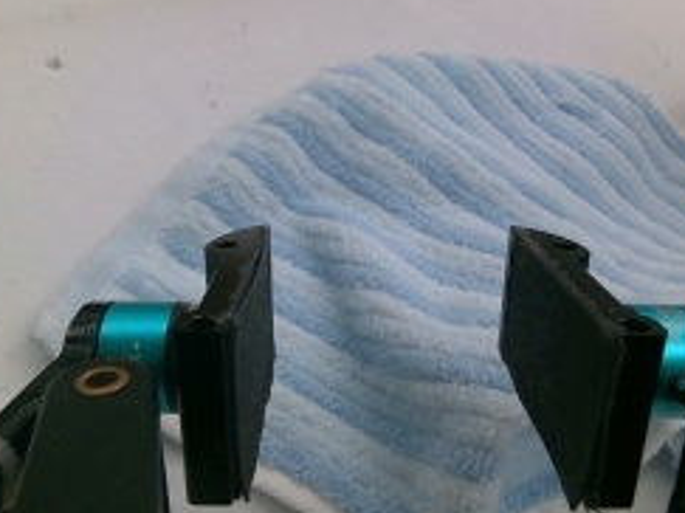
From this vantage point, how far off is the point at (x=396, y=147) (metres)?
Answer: 0.202 m, roughly.
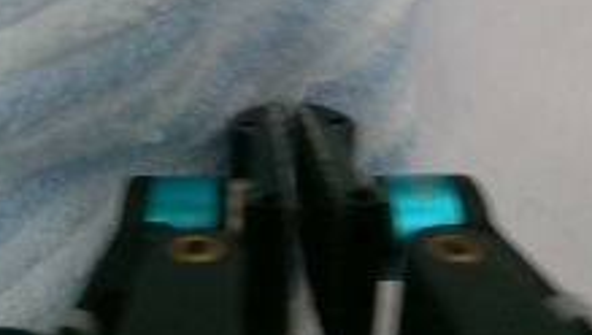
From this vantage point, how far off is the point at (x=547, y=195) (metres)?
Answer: 0.121 m, roughly.
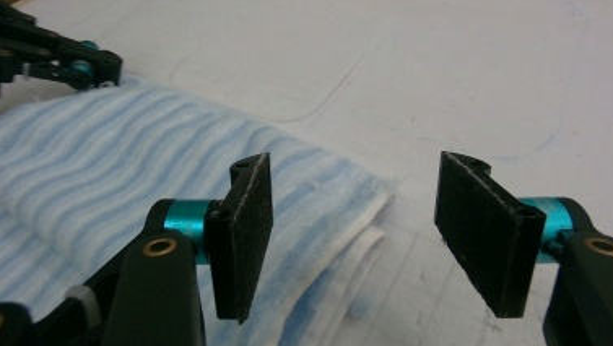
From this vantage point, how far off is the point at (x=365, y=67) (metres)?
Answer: 0.254 m, roughly.
